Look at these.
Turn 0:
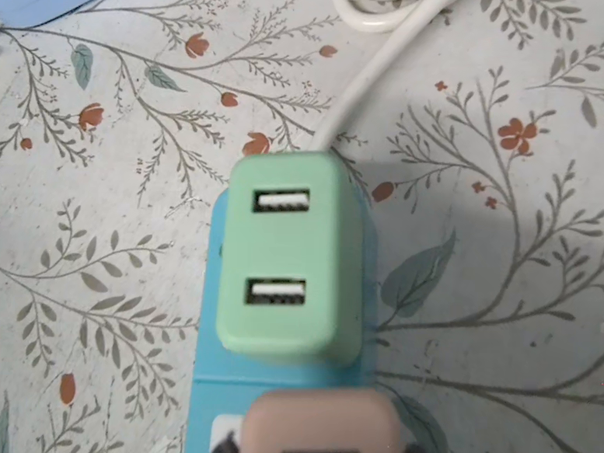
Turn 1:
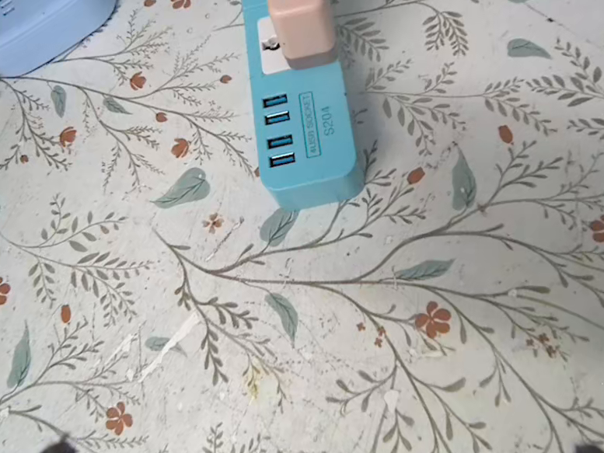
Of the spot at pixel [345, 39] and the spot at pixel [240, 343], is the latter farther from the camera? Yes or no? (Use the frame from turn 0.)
no
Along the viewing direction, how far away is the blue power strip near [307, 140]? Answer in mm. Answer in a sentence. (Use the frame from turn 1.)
The estimated depth of the blue power strip near [307, 140] from the camera is 255 millimeters.
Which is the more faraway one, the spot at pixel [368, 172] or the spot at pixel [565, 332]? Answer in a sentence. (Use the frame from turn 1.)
Between the spot at pixel [368, 172] and the spot at pixel [565, 332], the object deeper in the scene is the spot at pixel [368, 172].
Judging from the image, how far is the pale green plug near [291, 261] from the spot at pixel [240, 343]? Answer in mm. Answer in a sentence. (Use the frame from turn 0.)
The distance separating the pale green plug near [291, 261] and the spot at pixel [240, 343] is roughly 18 millimeters.
